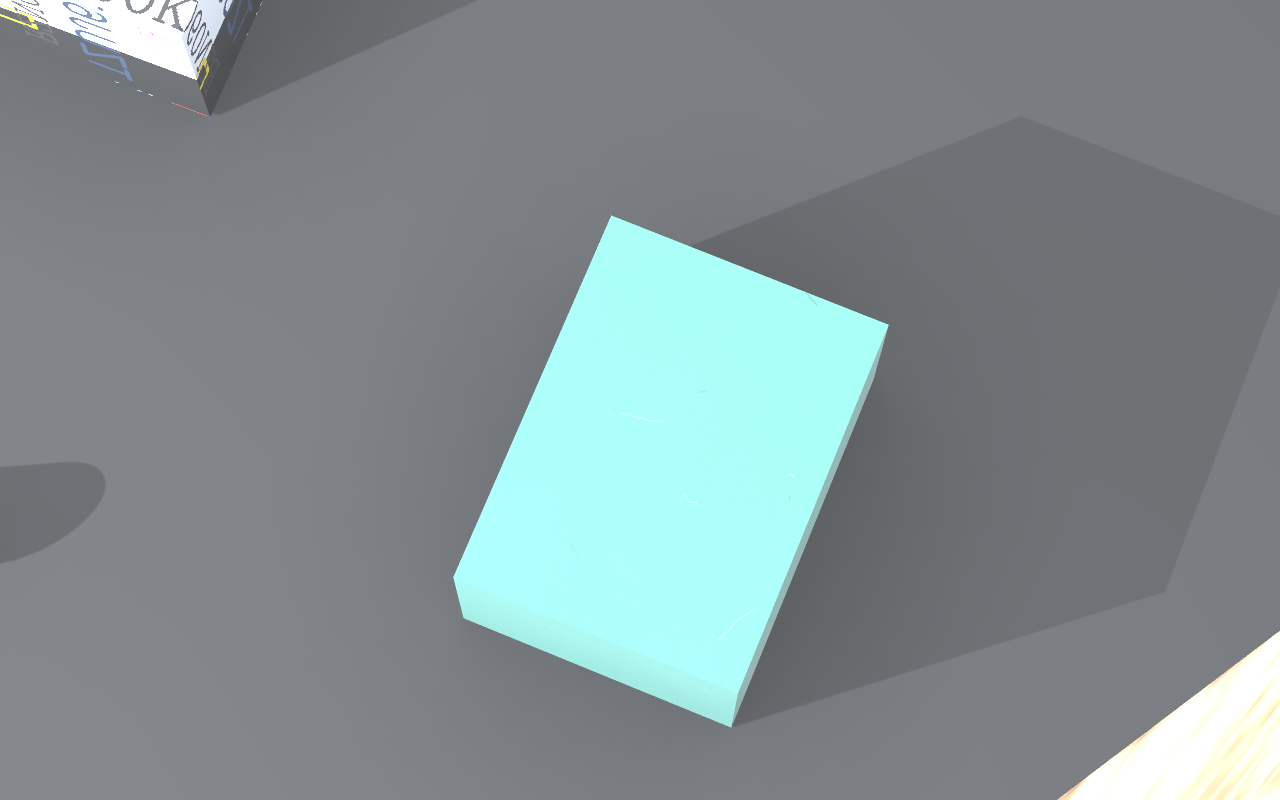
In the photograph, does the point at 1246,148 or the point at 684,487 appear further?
the point at 1246,148

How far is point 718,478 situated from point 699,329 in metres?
0.025

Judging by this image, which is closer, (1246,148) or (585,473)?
(585,473)

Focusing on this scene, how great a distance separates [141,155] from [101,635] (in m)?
0.085

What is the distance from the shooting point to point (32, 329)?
21.71 inches

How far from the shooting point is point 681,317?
51.8 cm

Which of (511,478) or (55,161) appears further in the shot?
(55,161)

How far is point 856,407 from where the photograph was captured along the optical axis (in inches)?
20.53

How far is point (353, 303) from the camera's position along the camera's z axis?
0.553 meters

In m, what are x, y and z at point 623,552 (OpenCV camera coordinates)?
(-0.003, 0.024, 0.508)

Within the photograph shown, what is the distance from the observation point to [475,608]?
525mm

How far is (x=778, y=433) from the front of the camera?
1.683 feet

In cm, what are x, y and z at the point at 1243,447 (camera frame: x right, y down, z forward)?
(10.2, 0.8, 54.7)

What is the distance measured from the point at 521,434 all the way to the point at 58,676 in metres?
0.091

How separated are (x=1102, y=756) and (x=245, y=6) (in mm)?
194

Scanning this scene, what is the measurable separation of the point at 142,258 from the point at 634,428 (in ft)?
0.324

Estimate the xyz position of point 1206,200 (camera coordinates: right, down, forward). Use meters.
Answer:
(0.098, -0.035, 0.558)

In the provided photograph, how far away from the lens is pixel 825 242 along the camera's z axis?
55.6 centimetres

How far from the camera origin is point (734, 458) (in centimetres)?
51.2

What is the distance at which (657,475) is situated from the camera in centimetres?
51.1

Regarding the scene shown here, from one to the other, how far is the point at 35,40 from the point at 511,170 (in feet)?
0.280
